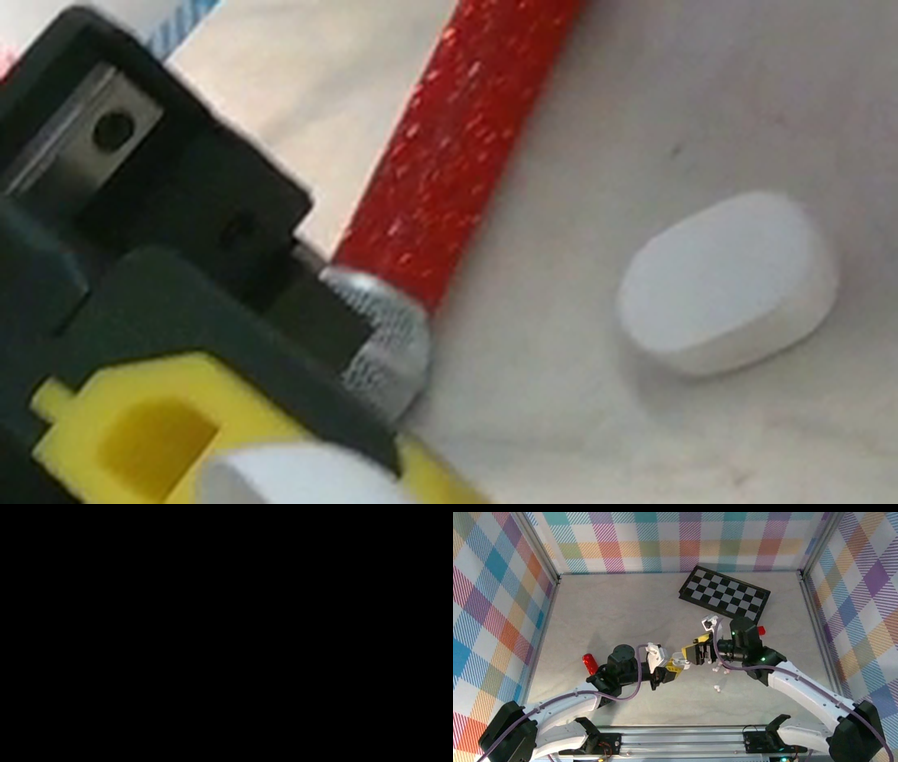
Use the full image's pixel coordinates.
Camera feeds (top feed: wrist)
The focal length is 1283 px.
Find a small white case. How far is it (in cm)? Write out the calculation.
Position in the image: (723, 281)
Endpoints: (626, 338), (823, 239)
Apparent size = sqrt((823 - 626)^2 + (338 - 239)^2) = 220 px
True size ≈ 6.0 cm
Distance = focal length * true size / apparent size = 1283 * 6.0 / 220 = 35.0 cm
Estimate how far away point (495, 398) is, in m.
0.406
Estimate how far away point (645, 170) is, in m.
0.413
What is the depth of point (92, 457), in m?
0.132
